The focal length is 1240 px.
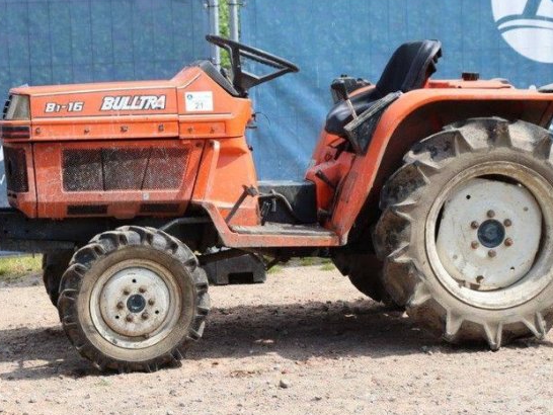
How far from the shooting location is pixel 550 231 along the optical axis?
6.77 m

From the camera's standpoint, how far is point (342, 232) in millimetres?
6664

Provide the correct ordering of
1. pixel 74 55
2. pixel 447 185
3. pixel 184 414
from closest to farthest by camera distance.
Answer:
1. pixel 184 414
2. pixel 447 185
3. pixel 74 55

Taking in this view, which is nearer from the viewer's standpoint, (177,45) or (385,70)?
(385,70)

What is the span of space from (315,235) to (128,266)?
104 centimetres

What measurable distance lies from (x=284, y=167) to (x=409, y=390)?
3.98 m

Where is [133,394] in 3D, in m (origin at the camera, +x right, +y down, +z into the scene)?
(-0.69, 0.90, 5.99)

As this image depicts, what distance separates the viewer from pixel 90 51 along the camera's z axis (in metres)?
9.28

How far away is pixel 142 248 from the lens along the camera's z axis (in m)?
6.34

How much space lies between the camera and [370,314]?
784 cm

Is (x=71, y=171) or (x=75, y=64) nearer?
(x=71, y=171)

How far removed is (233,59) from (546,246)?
6.58 ft

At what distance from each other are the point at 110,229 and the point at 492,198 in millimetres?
2108

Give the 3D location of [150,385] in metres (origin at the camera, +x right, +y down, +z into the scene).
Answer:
(-0.62, 0.88, 6.16)

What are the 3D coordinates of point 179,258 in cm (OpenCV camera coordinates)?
(-50, 26, 637)

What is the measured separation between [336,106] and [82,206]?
5.34 feet

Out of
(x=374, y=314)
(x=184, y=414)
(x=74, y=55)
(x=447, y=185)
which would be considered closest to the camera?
(x=184, y=414)

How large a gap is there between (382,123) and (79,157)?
164 cm

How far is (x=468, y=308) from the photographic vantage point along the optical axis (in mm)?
6624

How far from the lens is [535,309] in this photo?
6666 mm

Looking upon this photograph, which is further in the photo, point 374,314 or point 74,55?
point 74,55

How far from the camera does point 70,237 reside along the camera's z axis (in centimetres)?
686

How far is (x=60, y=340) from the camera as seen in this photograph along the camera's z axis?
24.0 feet
